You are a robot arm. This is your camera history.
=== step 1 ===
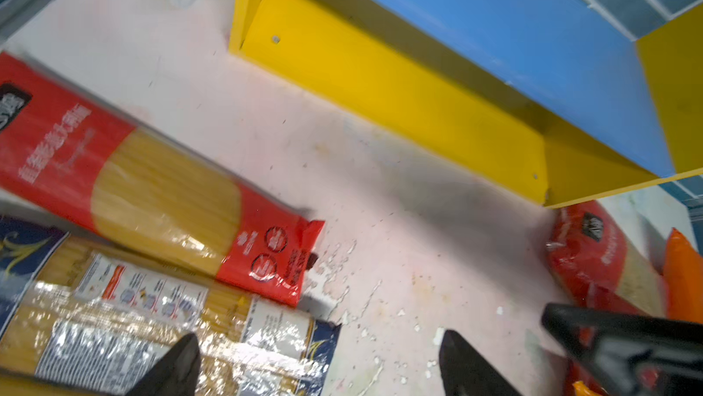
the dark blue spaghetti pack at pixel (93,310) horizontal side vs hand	left
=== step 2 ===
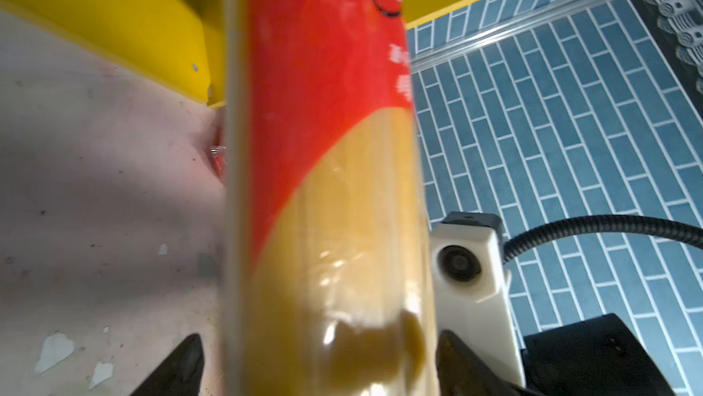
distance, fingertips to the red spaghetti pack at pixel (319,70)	80 mm
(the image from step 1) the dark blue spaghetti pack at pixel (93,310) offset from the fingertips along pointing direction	76 mm
